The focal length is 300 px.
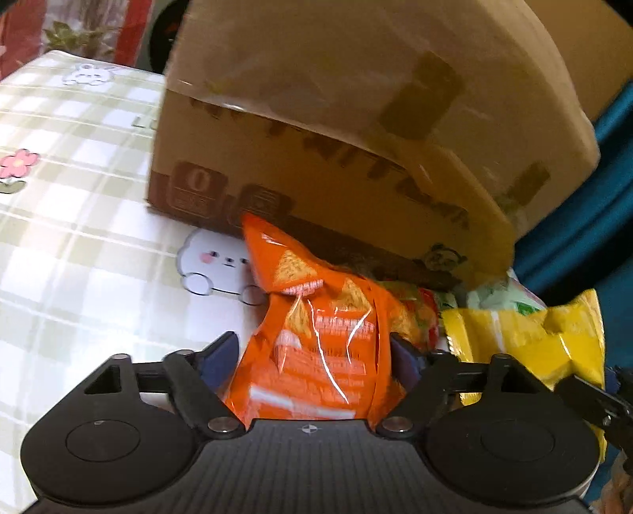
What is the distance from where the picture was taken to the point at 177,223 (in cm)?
17.5

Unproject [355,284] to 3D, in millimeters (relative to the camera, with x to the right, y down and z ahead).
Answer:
(22, 8, 145)

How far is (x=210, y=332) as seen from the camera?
5.94 inches

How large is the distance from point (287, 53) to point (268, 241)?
3.58 inches

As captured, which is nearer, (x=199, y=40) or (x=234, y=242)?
(x=199, y=40)

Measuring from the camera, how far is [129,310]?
133 millimetres

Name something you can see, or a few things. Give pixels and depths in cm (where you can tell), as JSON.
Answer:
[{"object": "checked table", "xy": [79, 257], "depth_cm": 13.0}, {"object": "yellow bag", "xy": [526, 344]}, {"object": "orange chip bag", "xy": [317, 356], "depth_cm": 12.5}, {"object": "green packet", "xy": [510, 293], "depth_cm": 21.7}, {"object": "taped cardboard box", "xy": [356, 119], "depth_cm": 11.7}]

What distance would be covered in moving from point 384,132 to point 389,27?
0.051m

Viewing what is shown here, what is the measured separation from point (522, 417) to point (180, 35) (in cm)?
17.3

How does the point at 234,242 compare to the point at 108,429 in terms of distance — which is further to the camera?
the point at 234,242

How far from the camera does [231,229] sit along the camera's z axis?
183 mm

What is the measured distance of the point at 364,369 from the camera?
0.123 meters

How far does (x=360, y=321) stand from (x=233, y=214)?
9.7 cm

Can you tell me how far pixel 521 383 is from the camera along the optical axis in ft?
0.229

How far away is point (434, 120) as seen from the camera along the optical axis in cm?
11.5

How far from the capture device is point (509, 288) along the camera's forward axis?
0.219 meters

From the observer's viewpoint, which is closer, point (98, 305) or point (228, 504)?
point (228, 504)

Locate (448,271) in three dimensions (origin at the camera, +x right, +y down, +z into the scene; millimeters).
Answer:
(111, 2, 221)
